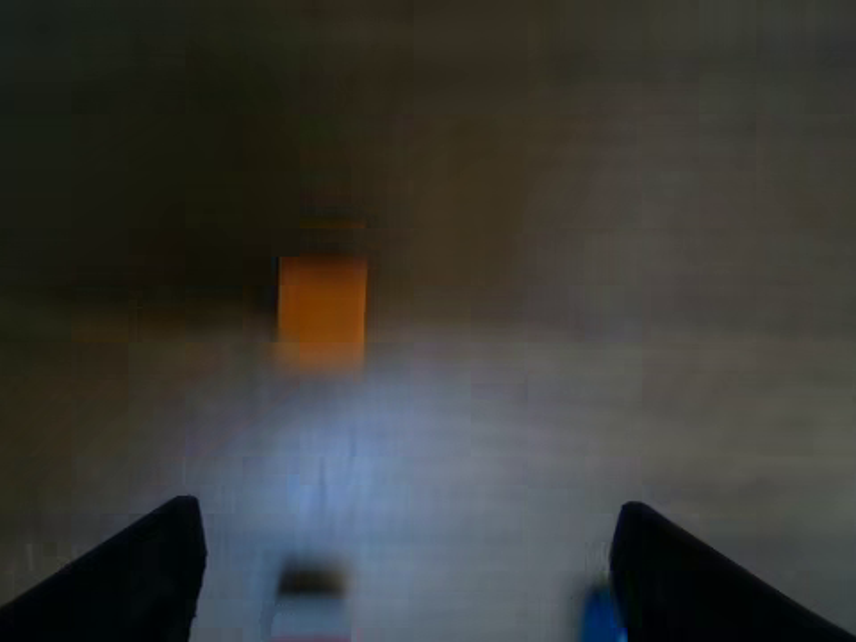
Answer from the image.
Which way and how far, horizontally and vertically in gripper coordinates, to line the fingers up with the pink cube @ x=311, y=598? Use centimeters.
The gripper should go 3.7 cm to the left and 10.7 cm down.
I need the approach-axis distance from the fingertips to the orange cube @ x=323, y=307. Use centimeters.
Roughly 8.7 cm.
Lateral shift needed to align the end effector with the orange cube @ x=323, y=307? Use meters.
Looks like 0.029 m to the left.
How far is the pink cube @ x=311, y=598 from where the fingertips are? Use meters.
Something like 0.132 m.
